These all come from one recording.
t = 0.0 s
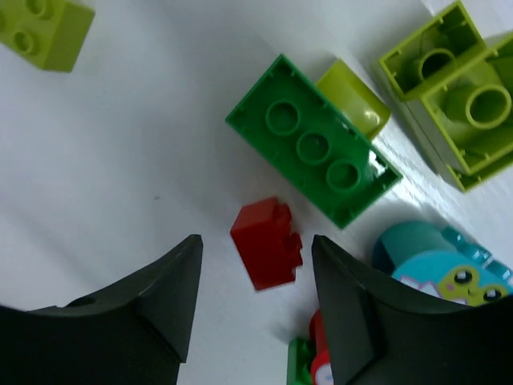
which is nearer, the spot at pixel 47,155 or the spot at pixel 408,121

the spot at pixel 408,121

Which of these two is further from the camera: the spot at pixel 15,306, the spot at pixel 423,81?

the spot at pixel 15,306

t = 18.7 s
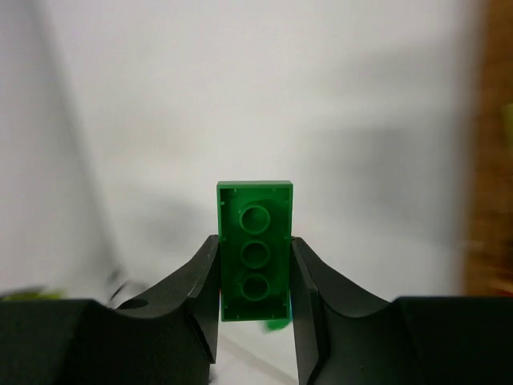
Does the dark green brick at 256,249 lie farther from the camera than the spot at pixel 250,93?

no

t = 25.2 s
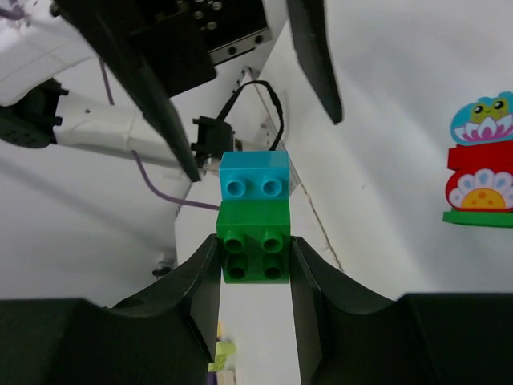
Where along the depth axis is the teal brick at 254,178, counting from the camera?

0.141 metres

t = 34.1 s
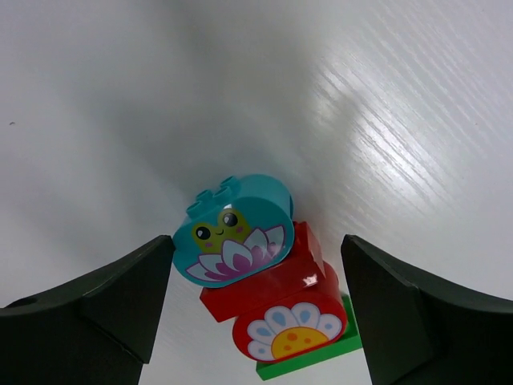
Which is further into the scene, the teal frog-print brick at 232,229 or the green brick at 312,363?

the green brick

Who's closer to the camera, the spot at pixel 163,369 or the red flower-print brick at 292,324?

the red flower-print brick at 292,324

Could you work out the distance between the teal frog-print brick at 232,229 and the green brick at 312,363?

0.094 metres

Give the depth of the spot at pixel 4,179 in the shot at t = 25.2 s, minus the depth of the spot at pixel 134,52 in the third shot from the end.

0.440 metres

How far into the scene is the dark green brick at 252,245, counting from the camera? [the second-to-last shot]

0.135 metres

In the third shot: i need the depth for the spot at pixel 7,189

0.940 metres

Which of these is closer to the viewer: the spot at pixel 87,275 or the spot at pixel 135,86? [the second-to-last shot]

the spot at pixel 135,86

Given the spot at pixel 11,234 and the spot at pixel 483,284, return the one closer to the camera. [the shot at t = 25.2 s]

the spot at pixel 483,284

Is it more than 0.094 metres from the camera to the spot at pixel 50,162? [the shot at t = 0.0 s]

yes

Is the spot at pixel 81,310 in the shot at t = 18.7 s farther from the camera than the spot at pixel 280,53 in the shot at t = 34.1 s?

no

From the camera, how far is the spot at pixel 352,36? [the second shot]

0.252 metres

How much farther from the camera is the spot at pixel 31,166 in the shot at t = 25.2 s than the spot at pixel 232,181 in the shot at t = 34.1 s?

0.755 metres

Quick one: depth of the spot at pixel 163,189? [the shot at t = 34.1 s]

0.173 metres

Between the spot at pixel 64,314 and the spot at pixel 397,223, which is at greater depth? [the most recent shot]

the spot at pixel 397,223

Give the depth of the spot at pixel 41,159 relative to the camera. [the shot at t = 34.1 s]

0.171 metres

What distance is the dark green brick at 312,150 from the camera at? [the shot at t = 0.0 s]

0.121 metres

